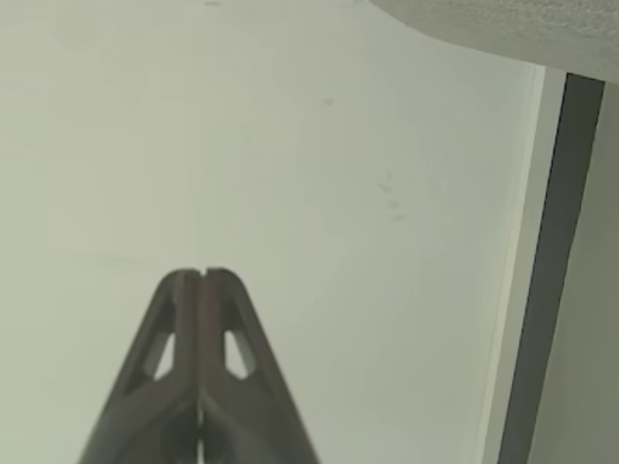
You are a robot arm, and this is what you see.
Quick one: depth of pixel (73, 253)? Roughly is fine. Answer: 638 millimeters
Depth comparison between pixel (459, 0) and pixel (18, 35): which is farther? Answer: pixel (18, 35)
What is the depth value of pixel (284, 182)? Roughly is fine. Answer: 661 millimeters
